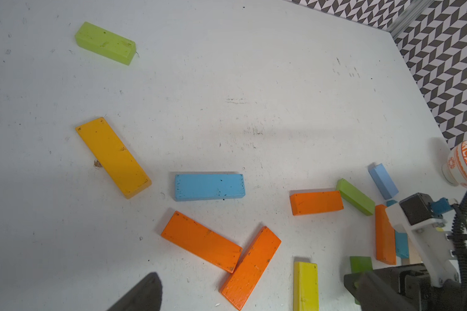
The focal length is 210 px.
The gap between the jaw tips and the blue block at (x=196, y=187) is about 17.6 centimeters.
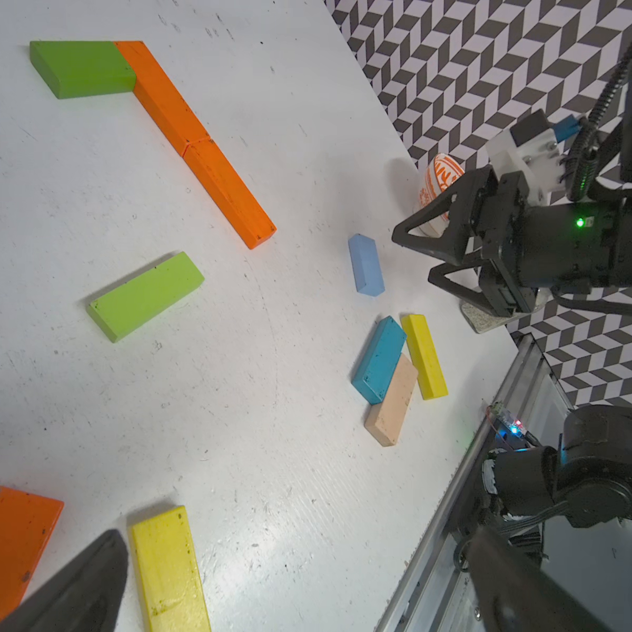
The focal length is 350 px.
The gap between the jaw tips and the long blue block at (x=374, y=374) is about 24.9 centimeters.
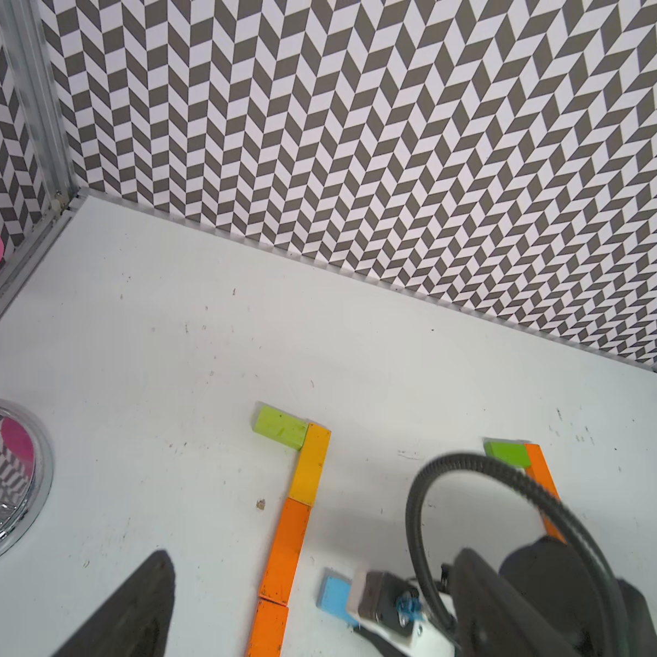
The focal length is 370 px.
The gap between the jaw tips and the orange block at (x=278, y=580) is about 30.3 centimeters.
